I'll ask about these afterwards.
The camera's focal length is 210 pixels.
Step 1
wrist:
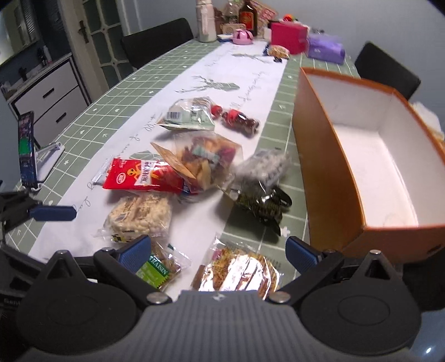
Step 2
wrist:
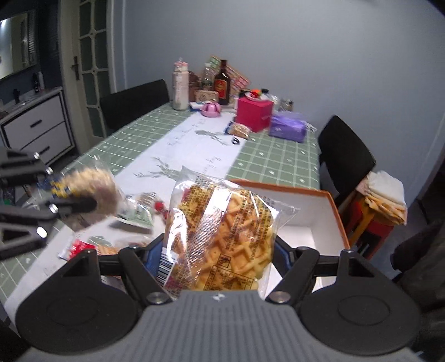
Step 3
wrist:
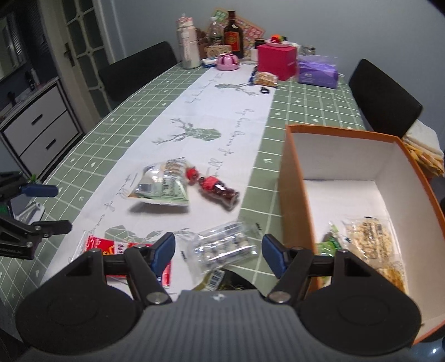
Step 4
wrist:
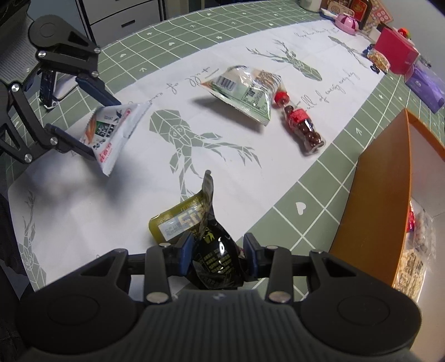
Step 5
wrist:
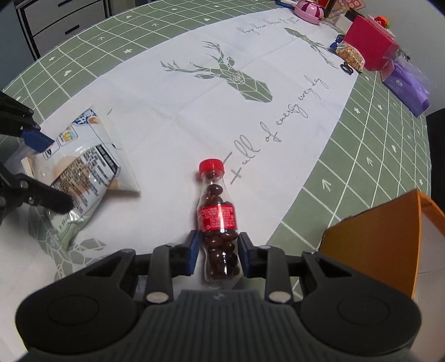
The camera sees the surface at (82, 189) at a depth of 13.5 centimetres.
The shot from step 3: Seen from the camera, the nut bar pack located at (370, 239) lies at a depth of 24.1 centimetres.
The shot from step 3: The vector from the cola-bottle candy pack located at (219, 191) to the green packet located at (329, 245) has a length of 18.3 centimetres.
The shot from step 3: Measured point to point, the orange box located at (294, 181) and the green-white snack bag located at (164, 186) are 19.5 centimetres apart.
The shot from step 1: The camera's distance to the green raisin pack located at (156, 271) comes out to 20.1 centimetres.
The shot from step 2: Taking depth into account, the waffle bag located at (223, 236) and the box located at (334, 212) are 32.1 centimetres apart.
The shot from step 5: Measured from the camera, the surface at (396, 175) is 24.7 centimetres away.
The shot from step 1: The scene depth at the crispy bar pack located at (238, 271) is 19.3 centimetres.
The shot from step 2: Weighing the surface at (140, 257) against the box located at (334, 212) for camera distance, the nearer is the surface at (140, 257).
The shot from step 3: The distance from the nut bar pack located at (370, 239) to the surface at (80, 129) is 232.5 centimetres.
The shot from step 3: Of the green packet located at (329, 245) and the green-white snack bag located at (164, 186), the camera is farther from the green-white snack bag.
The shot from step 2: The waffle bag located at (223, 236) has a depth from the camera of 12.3 centimetres.
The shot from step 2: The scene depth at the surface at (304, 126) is 76.5 centimetres.
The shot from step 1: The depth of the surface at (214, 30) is 76.4 centimetres.
